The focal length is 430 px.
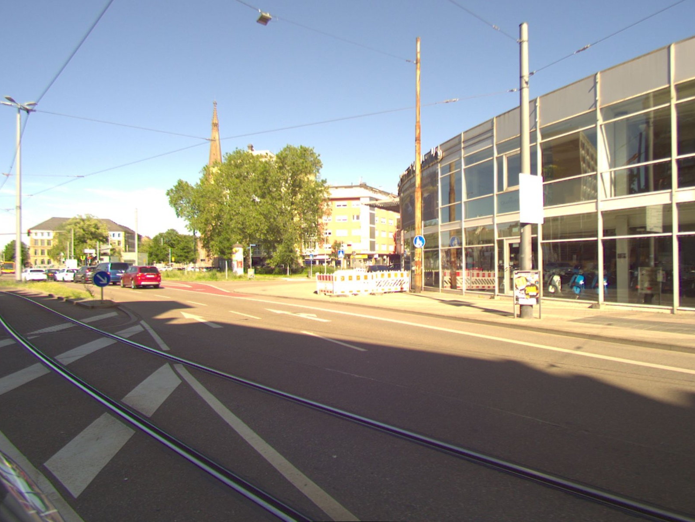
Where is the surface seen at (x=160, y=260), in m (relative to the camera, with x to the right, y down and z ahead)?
(-30.75, -0.08, 71.92)

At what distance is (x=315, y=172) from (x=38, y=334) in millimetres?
58829

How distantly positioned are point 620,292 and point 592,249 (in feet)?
61.6

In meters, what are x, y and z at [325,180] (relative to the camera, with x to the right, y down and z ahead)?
(-3.12, -11.19, 62.31)

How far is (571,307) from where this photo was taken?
13.5m

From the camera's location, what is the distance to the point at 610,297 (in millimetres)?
13963

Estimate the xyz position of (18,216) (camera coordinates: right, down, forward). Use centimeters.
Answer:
(-2606, -341, 3492)

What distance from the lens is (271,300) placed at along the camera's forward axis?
2152 cm

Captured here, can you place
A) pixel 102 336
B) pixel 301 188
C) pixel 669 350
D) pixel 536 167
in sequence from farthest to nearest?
pixel 301 188, pixel 536 167, pixel 102 336, pixel 669 350

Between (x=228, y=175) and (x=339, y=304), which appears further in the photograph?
(x=228, y=175)

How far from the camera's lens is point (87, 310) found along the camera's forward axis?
51.9 feet

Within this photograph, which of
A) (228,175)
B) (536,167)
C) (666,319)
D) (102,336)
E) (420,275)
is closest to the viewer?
(102,336)

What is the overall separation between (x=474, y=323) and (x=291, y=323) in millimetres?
4922

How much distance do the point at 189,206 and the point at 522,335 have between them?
239ft

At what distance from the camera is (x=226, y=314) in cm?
1449

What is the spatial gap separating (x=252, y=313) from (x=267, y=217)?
47013 millimetres

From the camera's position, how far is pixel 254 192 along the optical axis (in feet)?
223

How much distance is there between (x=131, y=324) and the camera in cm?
1160

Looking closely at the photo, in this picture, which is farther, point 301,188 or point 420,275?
point 301,188

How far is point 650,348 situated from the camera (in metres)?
7.78

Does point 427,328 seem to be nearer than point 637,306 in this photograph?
Yes

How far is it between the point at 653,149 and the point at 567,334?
44.4ft

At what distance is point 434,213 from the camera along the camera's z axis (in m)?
21.7
